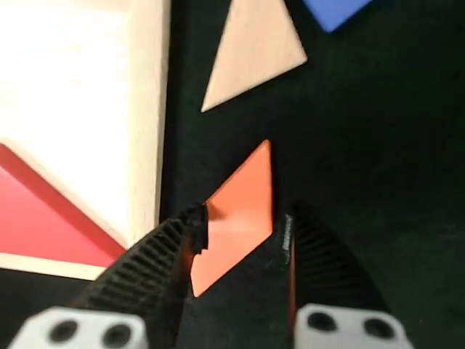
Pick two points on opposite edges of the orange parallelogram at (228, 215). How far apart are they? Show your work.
Real size ≈ 2.7 cm
Edges: (210, 198), (259, 244)
Apparent size = √((259 - 210)² + (244 - 198)²) = 67 px
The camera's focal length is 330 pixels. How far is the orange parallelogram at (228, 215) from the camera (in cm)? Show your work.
Depth = focal length × real size / apparent size = 330 × 2.7 / 67 = 13.3 cm
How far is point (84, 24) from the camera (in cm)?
9.8
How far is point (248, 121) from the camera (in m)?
0.114
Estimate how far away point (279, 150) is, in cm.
11.8
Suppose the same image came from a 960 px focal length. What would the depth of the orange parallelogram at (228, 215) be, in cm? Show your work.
Depth = focal length × real size / apparent size = 960 × 2.7 / 67 = 38.7 cm
